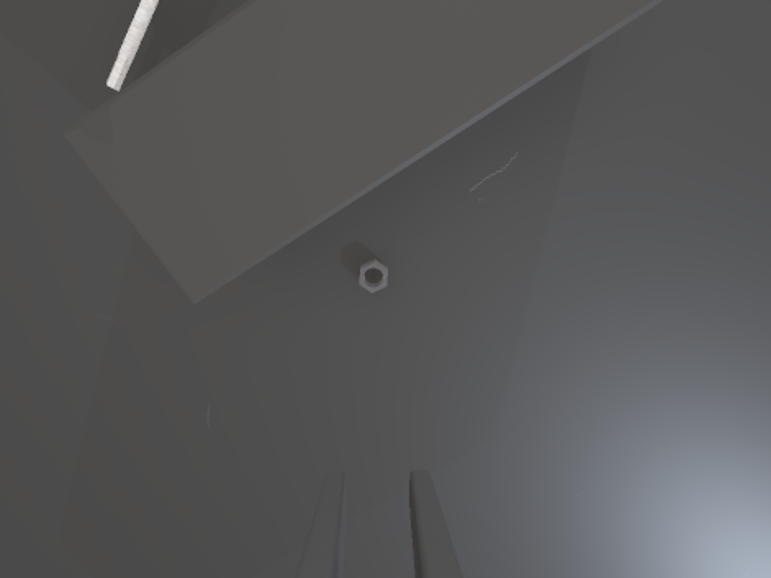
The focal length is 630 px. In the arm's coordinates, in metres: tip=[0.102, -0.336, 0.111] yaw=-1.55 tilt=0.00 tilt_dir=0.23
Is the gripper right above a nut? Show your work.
Nut: pixel (374, 285)
Where the gripper would land: (376, 319)
Offset right in the picture ≈ -0.001 m
Offset up in the picture ≈ 0.013 m
Picture right, in the arm's axes = (cos(yaw), sin(yaw)) = (cos(-1.55), sin(-1.55)) = (0.021, -1.000)
Picture up, in the arm's axes = (-sin(yaw), cos(yaw)) = (1.000, 0.021)
Move = offset right × picture right + offset up × picture up = -0.001 × (0.021, -1.000) + 0.013 × (1.000, 0.021) = (0.013, 0.001) m
Goal = tip + move = (0.102, -0.336) + (0.013, 0.001) = (0.115, -0.335) m
Distance to move = √(0.013² + 0.001²) = 0.013 m
Lined up (within 0.02 m)? 0.013 < 0.02, so yes
